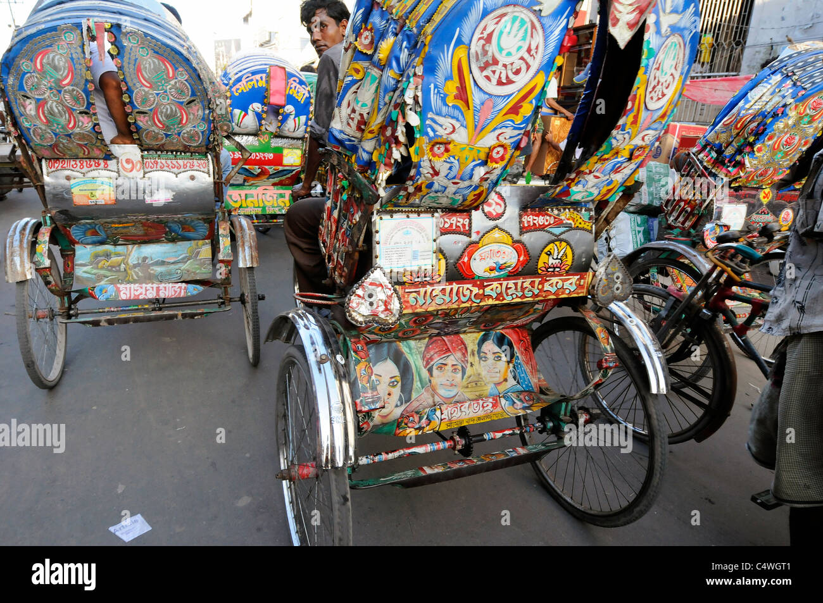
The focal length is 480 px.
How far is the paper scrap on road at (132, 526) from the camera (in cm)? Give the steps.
Endpoints: (116, 536), (145, 520)
Actual span ≈ 14.9 cm
Span in pixels = sqrt((145 - 116)^2 + (536 - 520)^2) = 33 px
Distance = focal length * actual span / span in pixels = 480 * 14.9 / 33 = 216.7 cm
